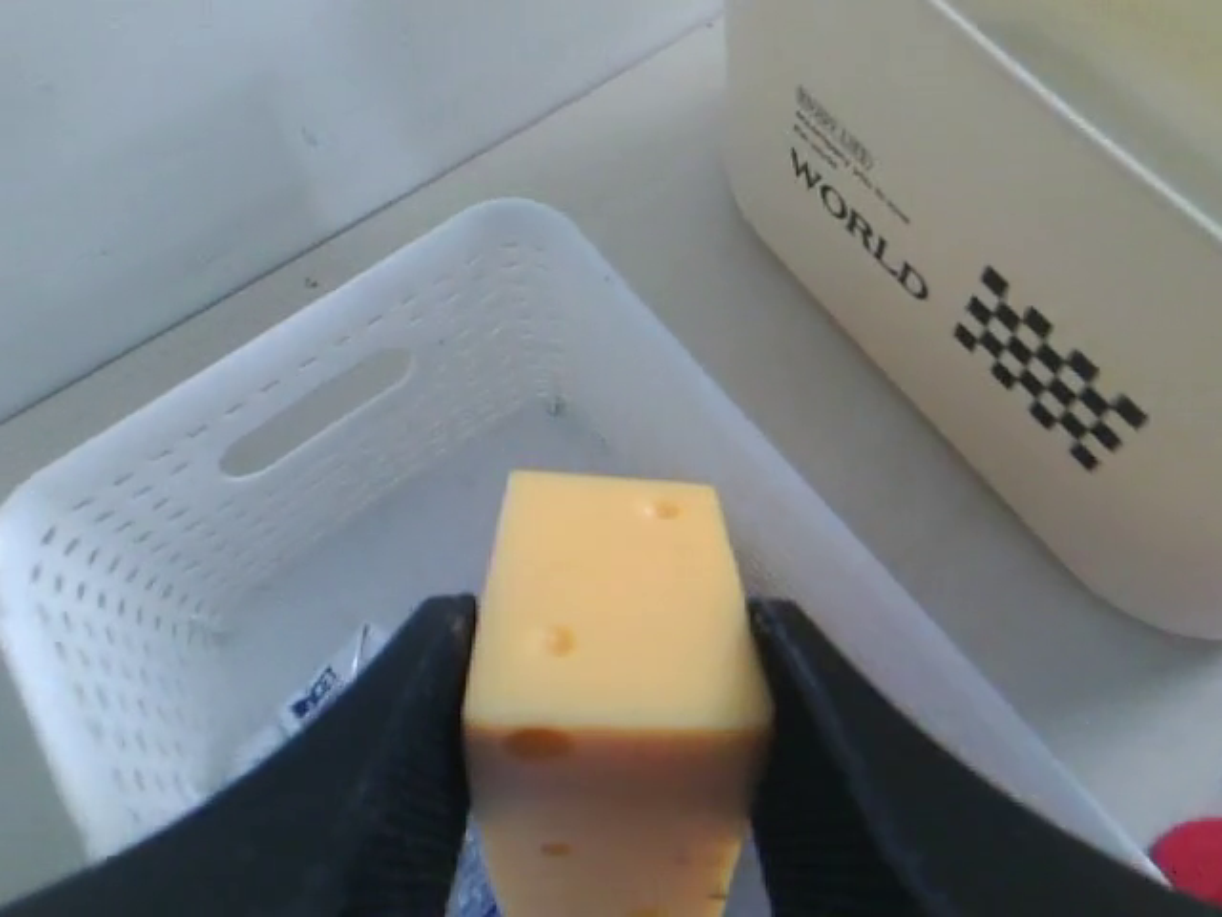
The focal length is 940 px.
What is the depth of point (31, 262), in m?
0.270
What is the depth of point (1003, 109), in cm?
17.5
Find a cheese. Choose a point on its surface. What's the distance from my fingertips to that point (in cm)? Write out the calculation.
Where the fingertips would meet: pixel (620, 666), depth: about 12.0 cm
Cheese: pixel (617, 707), depth: about 9.9 cm
Ahead = object depth - fingertip depth = 9.9 - 12.0 = -2.1 cm
Right of the fingertips: about -0.1 cm
Down from the fingertips: about -0.1 cm
Distance = sqrt(ahead^2 + right^2 + down^2) = sqrt((-2.1)^2 + (-0.1)^2 + (-0.1)^2) = 2.1 cm
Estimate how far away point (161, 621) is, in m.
0.242
